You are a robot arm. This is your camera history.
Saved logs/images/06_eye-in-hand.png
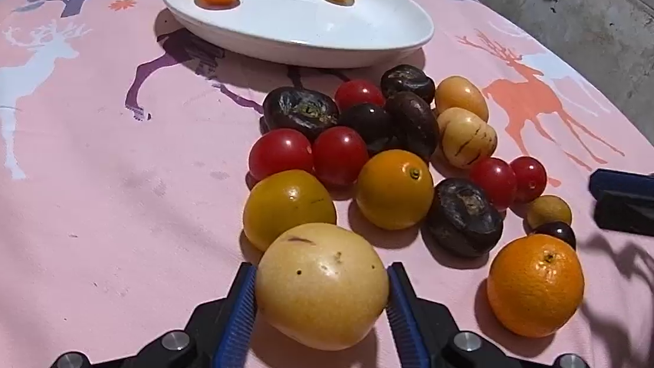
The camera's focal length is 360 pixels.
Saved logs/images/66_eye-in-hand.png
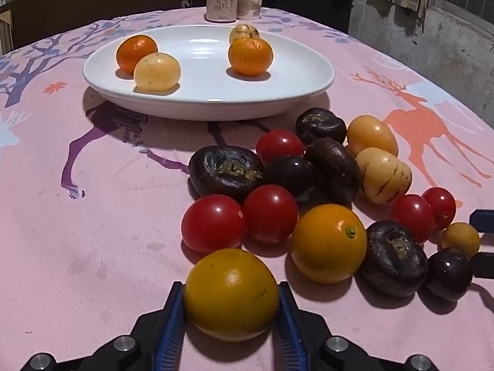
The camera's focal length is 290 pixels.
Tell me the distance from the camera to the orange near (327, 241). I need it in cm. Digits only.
11.5
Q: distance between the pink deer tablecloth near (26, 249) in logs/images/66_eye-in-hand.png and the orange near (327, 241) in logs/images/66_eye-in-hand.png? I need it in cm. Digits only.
16.0
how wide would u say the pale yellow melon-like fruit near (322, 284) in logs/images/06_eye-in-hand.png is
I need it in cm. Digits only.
4.1
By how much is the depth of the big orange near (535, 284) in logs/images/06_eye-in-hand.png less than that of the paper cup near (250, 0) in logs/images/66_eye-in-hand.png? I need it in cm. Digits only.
35.7
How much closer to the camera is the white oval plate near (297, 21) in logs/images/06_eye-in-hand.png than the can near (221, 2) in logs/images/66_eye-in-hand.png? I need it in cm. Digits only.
13.8
